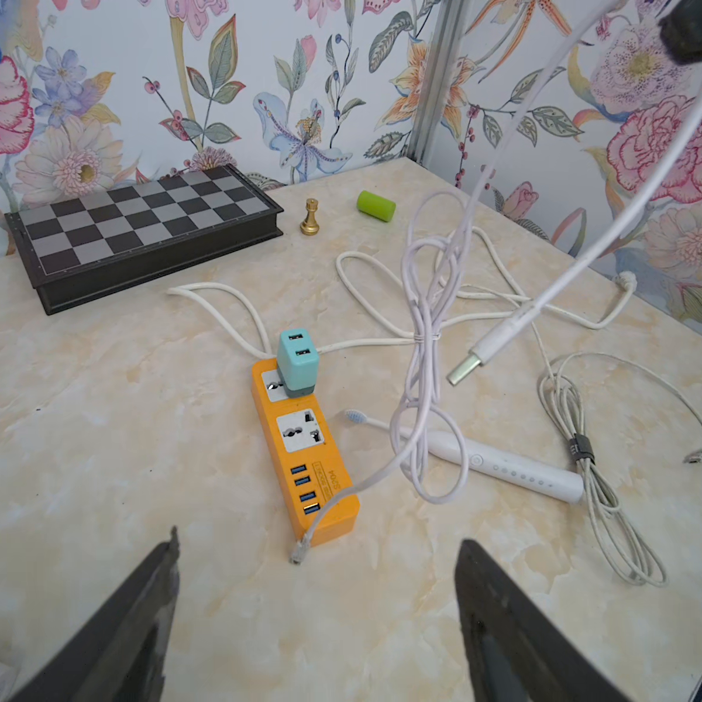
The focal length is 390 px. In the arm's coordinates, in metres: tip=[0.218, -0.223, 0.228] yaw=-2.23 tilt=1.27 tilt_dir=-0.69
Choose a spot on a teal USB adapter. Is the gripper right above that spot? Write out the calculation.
Teal USB adapter: pixel (297, 361)
Spot straight below the gripper: (286, 692)
Offset right in the picture ~ -0.006 m, after correcting for the viewing angle (in raw pixels, the point is right of the landing spot)
Offset up in the picture ~ 0.192 m
Picture right, in the arm's axes = (cos(yaw), sin(yaw)) = (cos(-2.23), sin(-2.23)) = (-0.612, -0.790)
Picture up, in the arm's axes = (-sin(yaw), cos(yaw)) = (0.790, -0.612)
Move = offset right * picture right + offset up * picture up = -0.006 * (-0.612, -0.790) + 0.192 * (0.790, -0.612) = (0.155, -0.113) m
Target = tip + move = (0.218, -0.223) + (0.155, -0.113) = (0.373, -0.336) m
Distance to move = sqrt(0.155**2 + (-0.113)**2) = 0.192 m
Lined up (within 0.02 m)? 0.192 >= 0.02, so no
